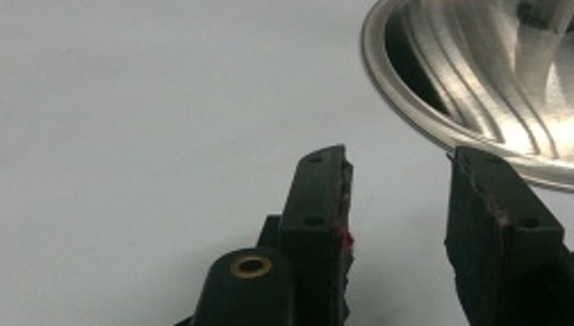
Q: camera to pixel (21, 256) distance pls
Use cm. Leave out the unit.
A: 13.7
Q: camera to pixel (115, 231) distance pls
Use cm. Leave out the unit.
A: 14.2
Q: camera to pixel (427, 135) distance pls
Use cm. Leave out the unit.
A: 16.7
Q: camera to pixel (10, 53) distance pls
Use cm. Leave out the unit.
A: 19.6
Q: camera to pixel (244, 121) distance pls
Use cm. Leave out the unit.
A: 17.2
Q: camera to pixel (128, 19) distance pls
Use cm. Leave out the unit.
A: 21.3
